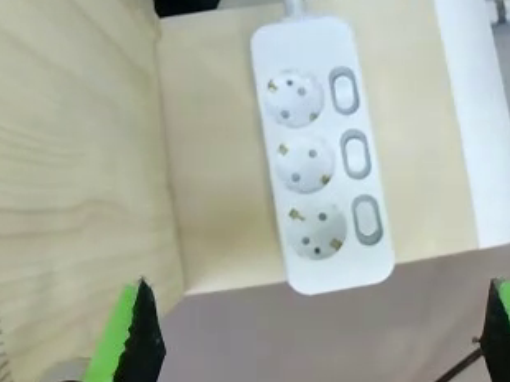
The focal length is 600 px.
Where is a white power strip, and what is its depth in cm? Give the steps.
Position in the image: (333, 226)
Edge pixels: (297, 17), (343, 289)
Span in the image = sqrt((343 - 297)**2 + (289 - 17)**2) = 276 px
Physical span ~ 17.7 cm
Depth = focal length * physical span / span in the image = 600 * 17.7 / 276 = 38.5 cm
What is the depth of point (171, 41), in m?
0.42
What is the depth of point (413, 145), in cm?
41.9
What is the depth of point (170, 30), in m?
0.42
